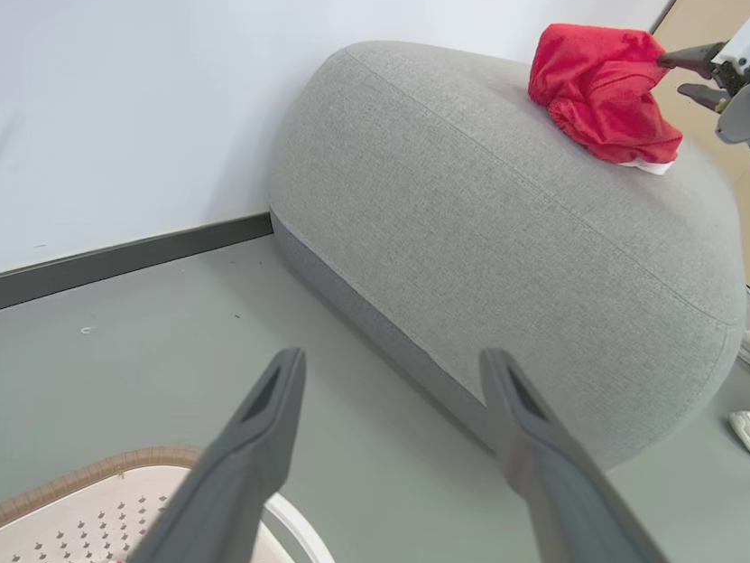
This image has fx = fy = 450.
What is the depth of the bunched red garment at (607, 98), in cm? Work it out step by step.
Physical size: about 12.8 cm
Endpoints: (594, 157), (623, 29)
Apparent size = sqrt((623 - 594)^2 + (157 - 29)^2) = 131 px
Depth = focal length * physical size / apparent size = 450 * 12.8 / 131 = 44.0 cm
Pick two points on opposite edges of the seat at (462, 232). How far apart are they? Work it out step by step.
Physical size: about 54.4 cm
Endpoints: (276, 144), (733, 360)
Apparent size = sqrt((733 - 276)^2 + (360 - 144)^2) = 505 px
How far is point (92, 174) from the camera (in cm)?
44.4
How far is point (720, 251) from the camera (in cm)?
43.2
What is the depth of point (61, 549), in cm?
27.3
